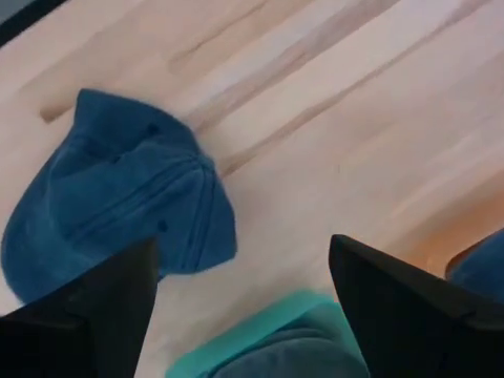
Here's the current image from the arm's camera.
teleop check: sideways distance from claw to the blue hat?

74 mm left

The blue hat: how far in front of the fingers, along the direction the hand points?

roughly 143 mm

